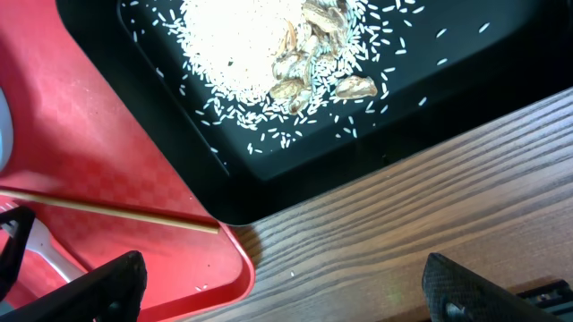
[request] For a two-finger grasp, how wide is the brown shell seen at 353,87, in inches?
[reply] 0.6 in
